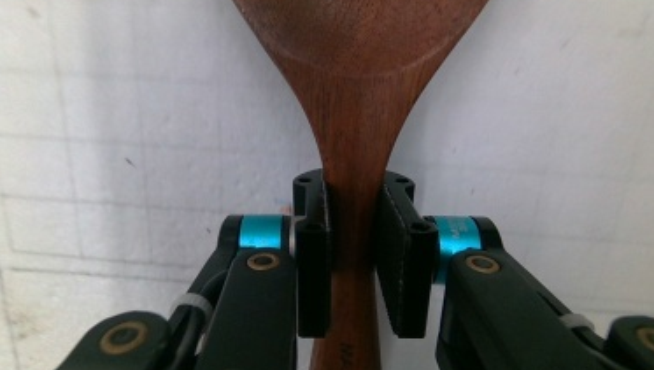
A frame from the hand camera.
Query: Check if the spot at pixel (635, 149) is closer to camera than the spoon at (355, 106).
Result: No.
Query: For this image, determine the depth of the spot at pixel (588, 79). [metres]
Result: 0.106 metres from the camera.
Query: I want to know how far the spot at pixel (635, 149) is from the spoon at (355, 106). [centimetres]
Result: approx 8.8 centimetres
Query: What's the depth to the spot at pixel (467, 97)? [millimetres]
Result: About 107 millimetres from the camera.
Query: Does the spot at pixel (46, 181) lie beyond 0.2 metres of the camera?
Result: No.
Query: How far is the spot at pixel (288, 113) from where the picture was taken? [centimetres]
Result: 10.9 centimetres.
